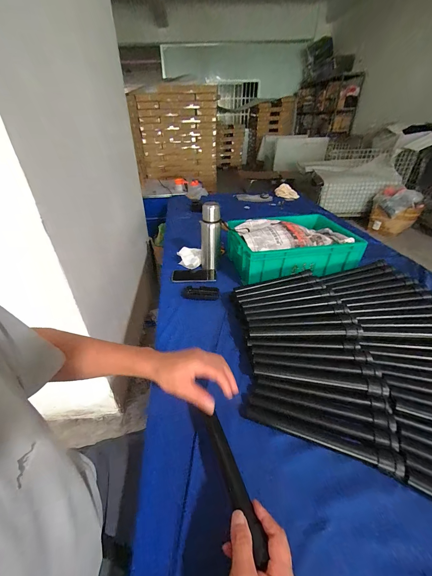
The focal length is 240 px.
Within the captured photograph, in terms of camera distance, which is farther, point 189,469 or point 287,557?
point 189,469

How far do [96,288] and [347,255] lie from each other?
87.6 cm

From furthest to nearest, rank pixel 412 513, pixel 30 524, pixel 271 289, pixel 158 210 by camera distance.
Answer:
pixel 158 210 > pixel 271 289 > pixel 412 513 > pixel 30 524

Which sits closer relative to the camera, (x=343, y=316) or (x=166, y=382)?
(x=166, y=382)

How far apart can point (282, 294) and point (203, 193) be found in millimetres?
1325

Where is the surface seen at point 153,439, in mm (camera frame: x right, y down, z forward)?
(-117, 282, 439)

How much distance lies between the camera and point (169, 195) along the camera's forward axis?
181.7 cm

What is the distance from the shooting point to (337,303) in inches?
24.74

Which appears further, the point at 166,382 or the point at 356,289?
the point at 356,289

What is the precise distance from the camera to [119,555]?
36.1 cm

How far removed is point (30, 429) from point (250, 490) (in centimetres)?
32.5

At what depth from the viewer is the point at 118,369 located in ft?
1.298

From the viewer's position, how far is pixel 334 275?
2.541 feet

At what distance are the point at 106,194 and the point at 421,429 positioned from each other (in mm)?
935

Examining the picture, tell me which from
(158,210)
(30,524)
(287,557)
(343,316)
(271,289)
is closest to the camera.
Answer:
(30,524)

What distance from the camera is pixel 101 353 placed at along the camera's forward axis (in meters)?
0.398

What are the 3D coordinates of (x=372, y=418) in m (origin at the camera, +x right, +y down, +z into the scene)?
(0.282, 0.237, 0.450)

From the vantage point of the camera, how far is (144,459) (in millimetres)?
417

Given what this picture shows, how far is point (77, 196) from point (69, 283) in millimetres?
318

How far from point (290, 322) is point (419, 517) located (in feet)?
1.180

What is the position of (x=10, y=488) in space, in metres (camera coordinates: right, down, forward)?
(-0.194, 0.189, 0.214)

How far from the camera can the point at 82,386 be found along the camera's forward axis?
1.003m

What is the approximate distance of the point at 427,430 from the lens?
16.98 inches
